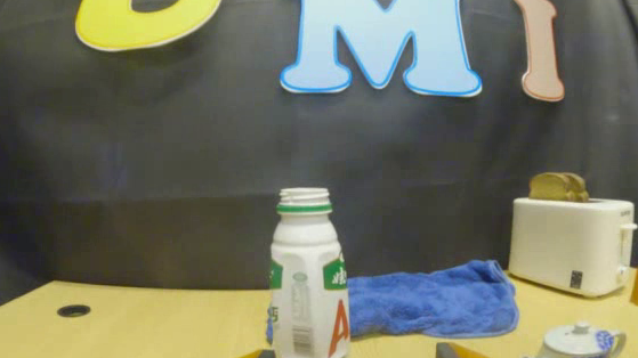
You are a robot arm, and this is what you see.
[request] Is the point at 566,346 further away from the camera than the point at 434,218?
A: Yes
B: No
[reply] B
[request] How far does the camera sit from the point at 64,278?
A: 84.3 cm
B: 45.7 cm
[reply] B
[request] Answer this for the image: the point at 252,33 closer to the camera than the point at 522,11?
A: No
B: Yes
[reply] B
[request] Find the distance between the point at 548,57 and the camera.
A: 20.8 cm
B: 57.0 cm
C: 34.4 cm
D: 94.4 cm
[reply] B
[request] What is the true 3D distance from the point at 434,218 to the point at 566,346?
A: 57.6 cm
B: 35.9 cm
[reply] B
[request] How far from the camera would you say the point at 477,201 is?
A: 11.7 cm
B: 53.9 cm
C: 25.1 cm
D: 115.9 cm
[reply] B
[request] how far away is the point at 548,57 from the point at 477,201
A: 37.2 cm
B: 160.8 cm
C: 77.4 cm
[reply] A
